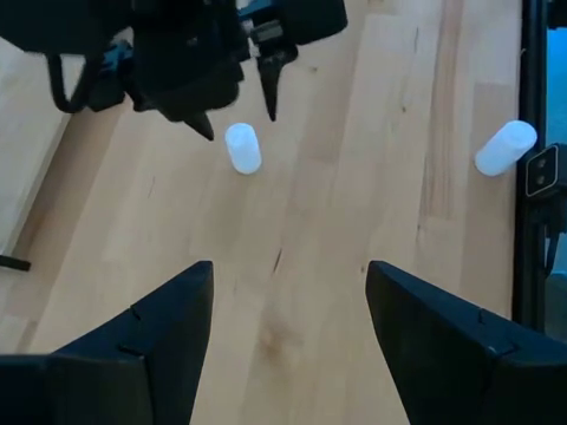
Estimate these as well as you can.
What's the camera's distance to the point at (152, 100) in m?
about 0.21 m
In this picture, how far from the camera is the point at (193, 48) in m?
about 0.20 m
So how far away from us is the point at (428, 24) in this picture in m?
about 0.51 m
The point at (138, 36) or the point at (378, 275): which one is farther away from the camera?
the point at (138, 36)
